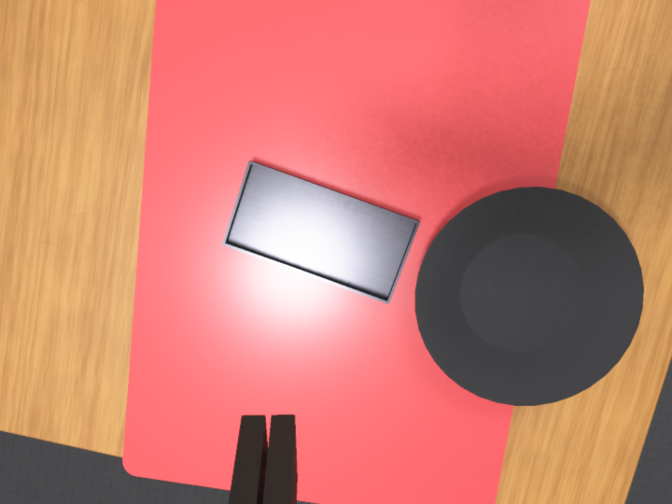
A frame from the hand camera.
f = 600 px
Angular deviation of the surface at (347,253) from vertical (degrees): 90
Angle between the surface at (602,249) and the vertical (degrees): 59
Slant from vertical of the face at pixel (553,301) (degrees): 90
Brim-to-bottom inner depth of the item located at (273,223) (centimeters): 0.9
